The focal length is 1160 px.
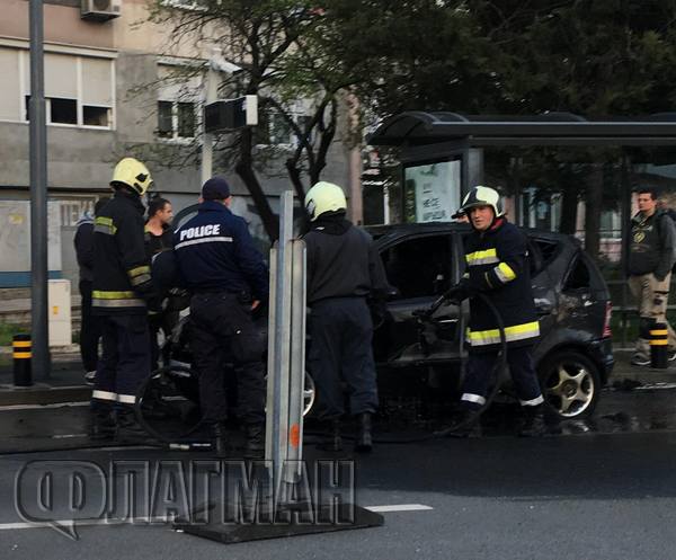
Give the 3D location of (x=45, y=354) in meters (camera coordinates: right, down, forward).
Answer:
(-2.75, 0.70, 10.92)

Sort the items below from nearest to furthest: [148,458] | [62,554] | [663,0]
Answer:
[62,554] → [148,458] → [663,0]

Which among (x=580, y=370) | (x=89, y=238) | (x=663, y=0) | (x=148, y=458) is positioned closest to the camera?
(x=148, y=458)

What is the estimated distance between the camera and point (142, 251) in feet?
26.4

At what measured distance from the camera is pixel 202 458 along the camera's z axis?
7.27m

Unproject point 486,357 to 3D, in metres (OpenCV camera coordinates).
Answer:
(1.04, 0.54, 8.15)

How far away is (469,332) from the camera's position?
8.23m

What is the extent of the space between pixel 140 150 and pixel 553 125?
12.2 metres

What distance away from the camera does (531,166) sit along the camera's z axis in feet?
40.0

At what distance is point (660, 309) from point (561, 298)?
10.8 feet

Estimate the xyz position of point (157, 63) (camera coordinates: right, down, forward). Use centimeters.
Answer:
(-381, -456, 2448)

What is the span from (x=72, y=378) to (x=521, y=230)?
4928 mm

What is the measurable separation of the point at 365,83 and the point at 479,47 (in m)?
2.66

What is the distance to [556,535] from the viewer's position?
539cm

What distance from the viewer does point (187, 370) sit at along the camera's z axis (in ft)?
27.5

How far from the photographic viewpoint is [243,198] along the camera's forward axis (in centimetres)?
2589

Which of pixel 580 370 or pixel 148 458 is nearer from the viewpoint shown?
pixel 148 458

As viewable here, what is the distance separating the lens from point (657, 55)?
13.4 meters

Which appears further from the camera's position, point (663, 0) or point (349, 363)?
point (663, 0)

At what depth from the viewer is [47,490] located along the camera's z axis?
20.5 feet

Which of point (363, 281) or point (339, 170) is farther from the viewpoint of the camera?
point (339, 170)

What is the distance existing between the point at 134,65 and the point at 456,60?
12195 millimetres

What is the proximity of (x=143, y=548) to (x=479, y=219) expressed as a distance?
3.79m
